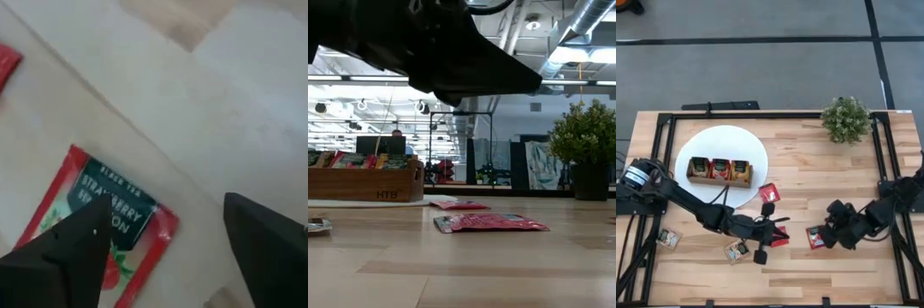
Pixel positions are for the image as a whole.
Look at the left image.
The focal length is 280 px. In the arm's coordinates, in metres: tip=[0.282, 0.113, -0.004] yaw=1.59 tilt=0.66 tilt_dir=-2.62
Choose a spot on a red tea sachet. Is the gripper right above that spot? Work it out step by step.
Red tea sachet: pixel (123, 201)
Where the gripper would land: (176, 204)
Offset right in the image ≈ -0.024 m
Offset up in the image ≈ 0.001 m
Image right, in the arm's axes = (cos(yaw), sin(yaw)) = (cos(1.59), sin(1.59)) = (-0.019, 1.000)
Image up, in the arm's axes = (-sin(yaw), cos(yaw)) = (-1.000, -0.019)
Move = offset right × image right + offset up × image up = -0.024 × (-0.019, 1.000) + 0.001 × (-1.000, -0.019) = (-0.001, -0.024) m
Target = tip + move = (0.282, 0.113) + (-0.001, -0.024) = (0.281, 0.089) m
Distance to move = √((-0.001)² + (-0.024)²) = 0.024 m
Lined up (within 0.02 m)? 0.024 ≥ 0.02, so no
